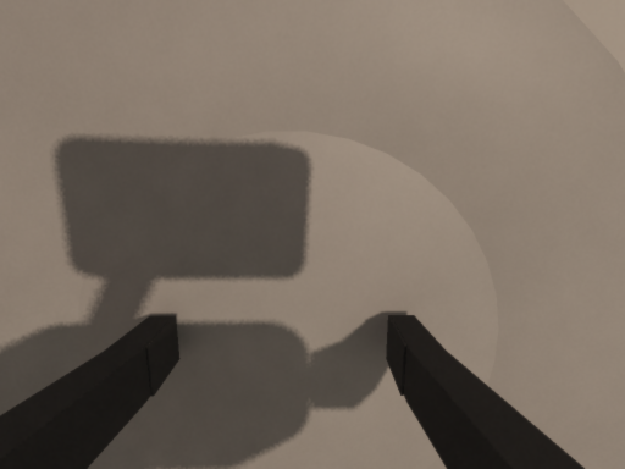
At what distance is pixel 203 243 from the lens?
107 mm

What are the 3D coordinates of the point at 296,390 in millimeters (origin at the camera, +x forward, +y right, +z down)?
(119, -6, 58)

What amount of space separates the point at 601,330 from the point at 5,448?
16.0 cm

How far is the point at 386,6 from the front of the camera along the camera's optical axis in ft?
0.28

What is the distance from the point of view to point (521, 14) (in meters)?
0.09

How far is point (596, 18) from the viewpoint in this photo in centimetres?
9.9

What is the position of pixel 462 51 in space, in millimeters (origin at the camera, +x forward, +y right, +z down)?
(89, 42, -51)

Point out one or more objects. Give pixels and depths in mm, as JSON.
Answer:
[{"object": "plate", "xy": [314, 218], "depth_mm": 106}]

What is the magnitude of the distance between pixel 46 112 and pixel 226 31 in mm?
56

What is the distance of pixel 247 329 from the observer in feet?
0.37

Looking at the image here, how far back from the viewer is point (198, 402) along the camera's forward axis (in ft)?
0.39

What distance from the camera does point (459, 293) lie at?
0.11m

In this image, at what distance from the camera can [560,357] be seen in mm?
111
